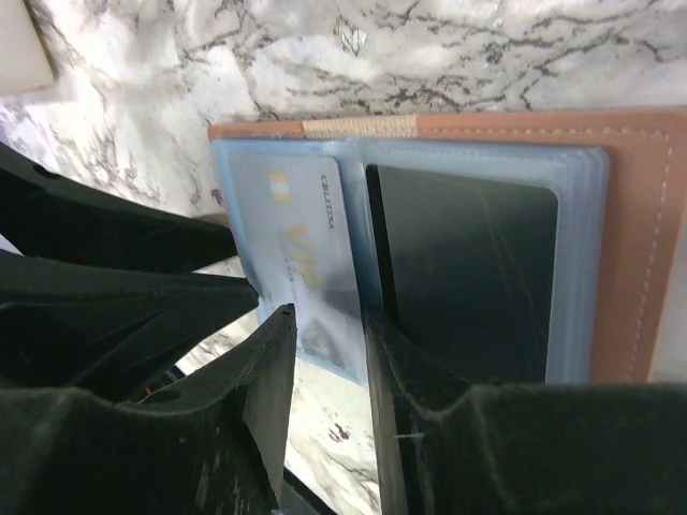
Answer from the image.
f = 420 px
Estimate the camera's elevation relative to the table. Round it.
Approx. 4 inches.
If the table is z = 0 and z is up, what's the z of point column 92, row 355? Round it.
Approx. 3 inches.
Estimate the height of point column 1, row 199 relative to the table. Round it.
Approx. 3 inches.
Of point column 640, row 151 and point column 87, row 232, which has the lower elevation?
Point column 640, row 151.
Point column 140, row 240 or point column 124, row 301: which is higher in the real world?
Point column 124, row 301.
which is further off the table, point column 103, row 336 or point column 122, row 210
Point column 103, row 336.
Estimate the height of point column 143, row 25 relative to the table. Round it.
Approx. 0 inches.
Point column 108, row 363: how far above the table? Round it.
Approx. 3 inches.
